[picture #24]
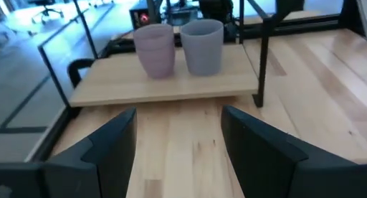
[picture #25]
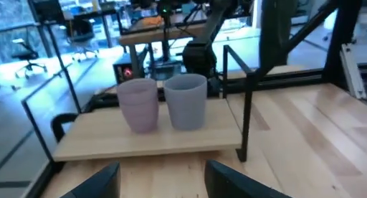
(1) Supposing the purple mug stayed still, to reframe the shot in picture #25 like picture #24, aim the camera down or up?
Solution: Down.
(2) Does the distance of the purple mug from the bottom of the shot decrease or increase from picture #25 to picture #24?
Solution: Increase.
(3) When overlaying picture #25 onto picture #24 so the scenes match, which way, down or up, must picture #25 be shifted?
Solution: Up.
